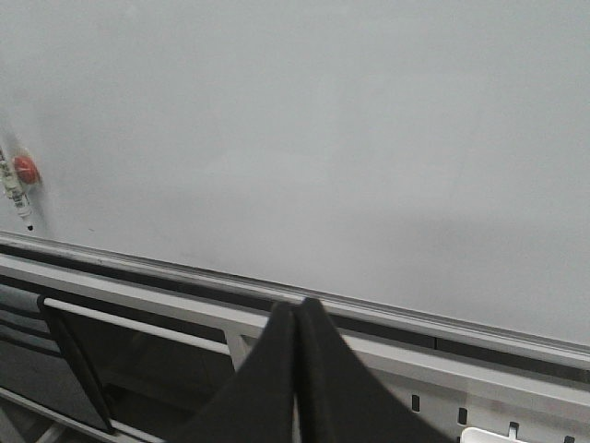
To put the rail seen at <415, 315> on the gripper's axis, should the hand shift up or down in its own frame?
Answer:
The gripper should go down.
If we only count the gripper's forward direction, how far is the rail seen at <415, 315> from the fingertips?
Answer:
I'd say 7.9 inches.
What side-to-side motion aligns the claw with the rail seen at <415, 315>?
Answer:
3.7 inches right, more or less.
